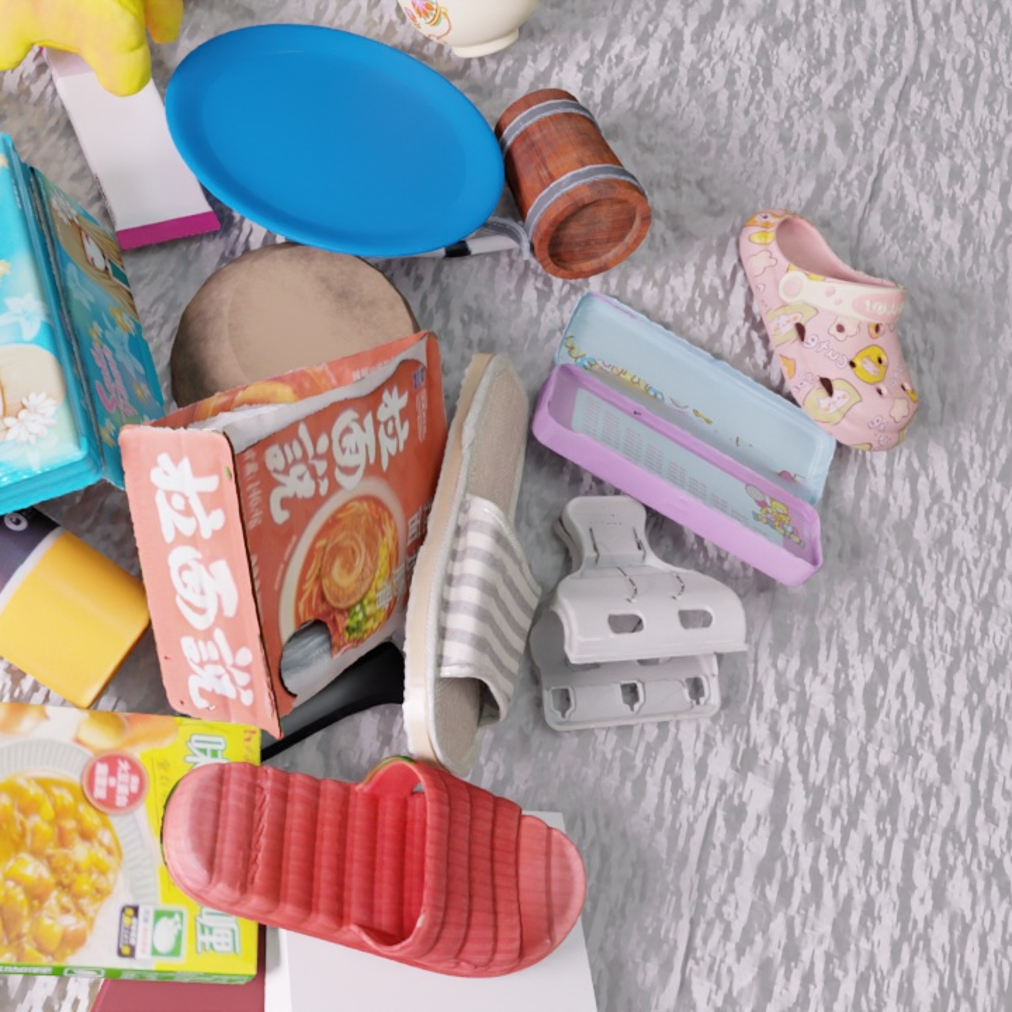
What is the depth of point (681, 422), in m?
0.848
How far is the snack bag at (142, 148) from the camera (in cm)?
84.1
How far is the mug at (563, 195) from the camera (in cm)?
87.4
